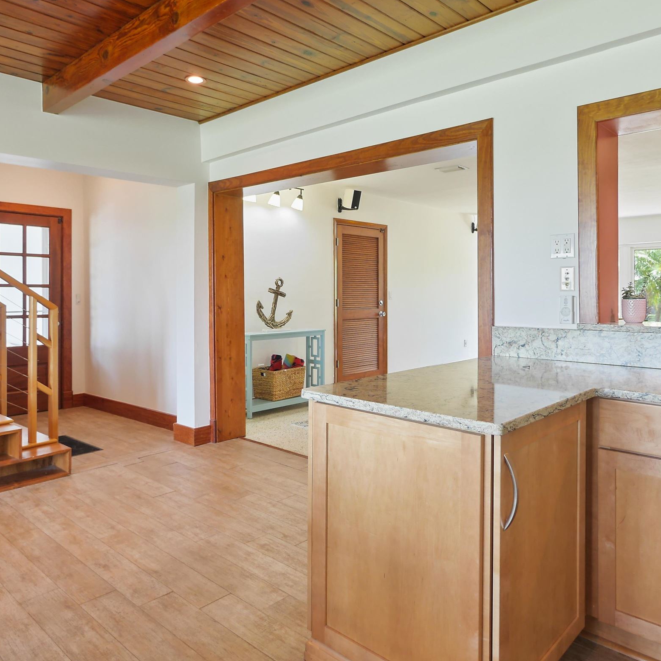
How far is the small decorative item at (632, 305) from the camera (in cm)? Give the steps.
Edge pixels: (634, 281), (634, 324)
Physical span ≈ 19.3 cm
Apparent span = 324 − 281 = 43 px
Focal length ≈ 530 px
Distance = focal length × physical span / apparent span = 530 × 19.3 / 43 = 237.9 cm
